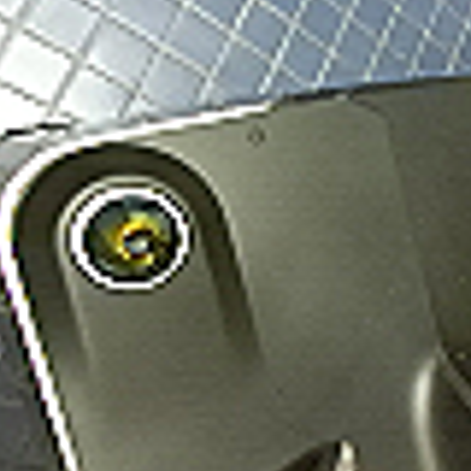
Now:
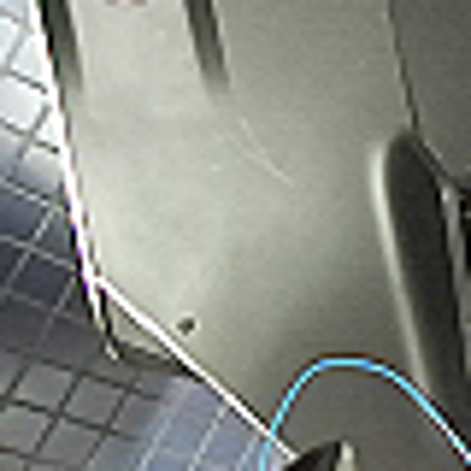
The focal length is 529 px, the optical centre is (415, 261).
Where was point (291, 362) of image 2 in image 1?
out of view
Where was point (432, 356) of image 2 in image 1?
out of view
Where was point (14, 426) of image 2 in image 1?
out of view
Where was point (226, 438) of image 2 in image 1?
out of view
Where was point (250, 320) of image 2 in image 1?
out of view
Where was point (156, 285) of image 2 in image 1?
out of view
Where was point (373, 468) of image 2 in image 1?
out of view
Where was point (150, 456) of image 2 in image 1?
out of view
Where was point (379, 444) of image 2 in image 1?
out of view
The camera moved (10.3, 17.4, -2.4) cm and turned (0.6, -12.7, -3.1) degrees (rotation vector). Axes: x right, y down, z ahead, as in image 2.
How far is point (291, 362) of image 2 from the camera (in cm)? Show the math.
Same point in image 1: out of view, so can't triangulate
Estimated depth ≈ 36.2 cm
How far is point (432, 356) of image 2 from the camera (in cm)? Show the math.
Same point in image 1: out of view, so can't triangulate
Estimated depth ≈ 38.8 cm
